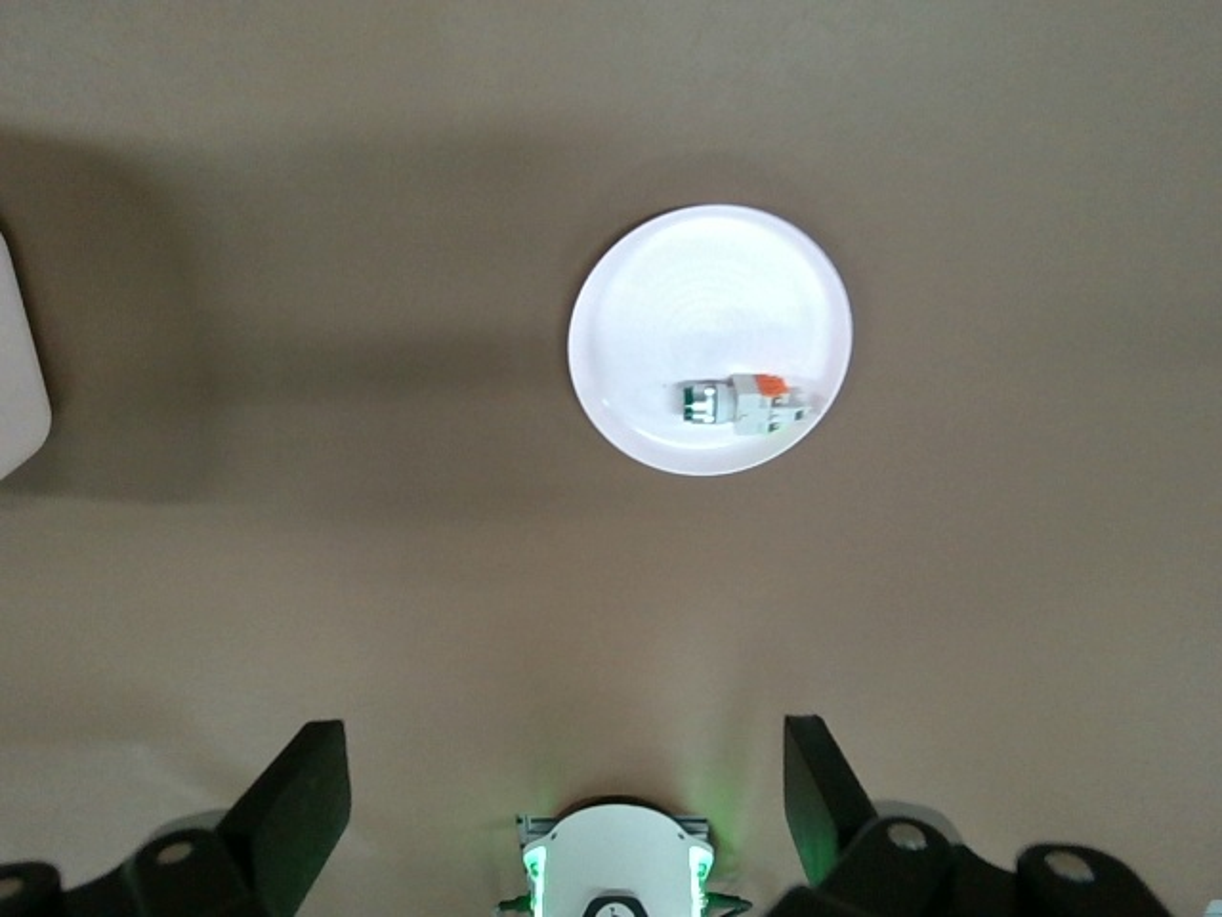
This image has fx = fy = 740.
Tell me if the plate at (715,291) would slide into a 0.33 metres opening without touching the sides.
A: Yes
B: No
A
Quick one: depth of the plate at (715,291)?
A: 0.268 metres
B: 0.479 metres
B
